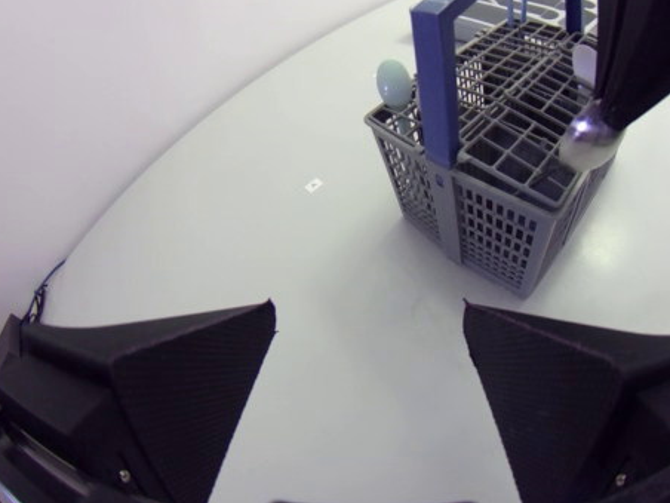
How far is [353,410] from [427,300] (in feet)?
0.35

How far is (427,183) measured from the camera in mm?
217

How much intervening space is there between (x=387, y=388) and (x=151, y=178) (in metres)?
0.54

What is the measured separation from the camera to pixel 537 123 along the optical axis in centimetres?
16.6

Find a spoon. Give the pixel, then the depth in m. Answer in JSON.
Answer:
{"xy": [587, 138], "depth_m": 0.089}

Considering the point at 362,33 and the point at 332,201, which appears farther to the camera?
the point at 362,33

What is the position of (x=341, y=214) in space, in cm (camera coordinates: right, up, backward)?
(0.7, 3.8, -34.4)

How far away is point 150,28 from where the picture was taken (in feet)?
1.42

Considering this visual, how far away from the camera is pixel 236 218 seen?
0.40 meters

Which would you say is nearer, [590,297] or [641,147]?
[590,297]

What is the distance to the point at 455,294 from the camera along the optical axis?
10.19 inches

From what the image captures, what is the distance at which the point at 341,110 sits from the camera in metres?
0.44

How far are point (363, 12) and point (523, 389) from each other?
2.754ft

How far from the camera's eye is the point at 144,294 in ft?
1.30

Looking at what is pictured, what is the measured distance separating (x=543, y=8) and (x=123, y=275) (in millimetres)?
852

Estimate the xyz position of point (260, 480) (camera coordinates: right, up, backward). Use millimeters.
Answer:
(-68, -193, -232)

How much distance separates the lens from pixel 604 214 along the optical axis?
9.26 inches

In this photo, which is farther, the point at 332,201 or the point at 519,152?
the point at 332,201
